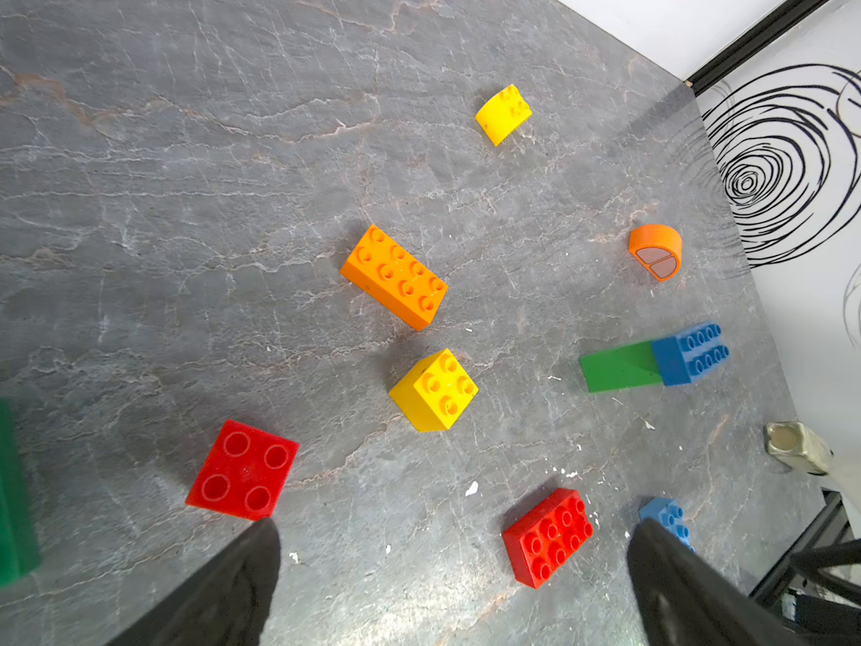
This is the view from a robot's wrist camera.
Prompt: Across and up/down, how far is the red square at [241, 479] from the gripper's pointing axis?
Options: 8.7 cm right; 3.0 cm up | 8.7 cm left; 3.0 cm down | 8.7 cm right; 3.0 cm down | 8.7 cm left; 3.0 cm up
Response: 8.7 cm left; 3.0 cm down

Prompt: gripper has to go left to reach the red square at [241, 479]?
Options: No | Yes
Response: Yes

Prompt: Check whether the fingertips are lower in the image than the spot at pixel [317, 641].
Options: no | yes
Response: no

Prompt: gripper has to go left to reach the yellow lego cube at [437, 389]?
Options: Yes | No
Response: Yes

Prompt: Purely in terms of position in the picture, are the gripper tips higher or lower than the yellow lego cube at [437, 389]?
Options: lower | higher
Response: lower

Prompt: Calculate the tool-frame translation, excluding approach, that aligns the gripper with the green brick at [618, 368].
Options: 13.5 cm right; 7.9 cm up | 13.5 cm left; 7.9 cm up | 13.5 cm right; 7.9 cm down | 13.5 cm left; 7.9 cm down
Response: 13.5 cm right; 7.9 cm down

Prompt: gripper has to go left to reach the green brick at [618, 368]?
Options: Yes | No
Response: No

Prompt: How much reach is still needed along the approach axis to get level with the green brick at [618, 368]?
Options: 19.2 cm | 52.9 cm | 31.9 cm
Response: 19.2 cm

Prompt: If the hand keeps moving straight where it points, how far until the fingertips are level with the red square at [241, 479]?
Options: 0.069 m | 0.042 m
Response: 0.042 m

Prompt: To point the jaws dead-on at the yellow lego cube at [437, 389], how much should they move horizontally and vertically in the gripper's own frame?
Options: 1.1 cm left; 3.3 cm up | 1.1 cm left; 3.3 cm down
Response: 1.1 cm left; 3.3 cm down

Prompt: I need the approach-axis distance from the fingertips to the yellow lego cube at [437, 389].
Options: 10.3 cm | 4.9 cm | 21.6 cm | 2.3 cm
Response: 10.3 cm

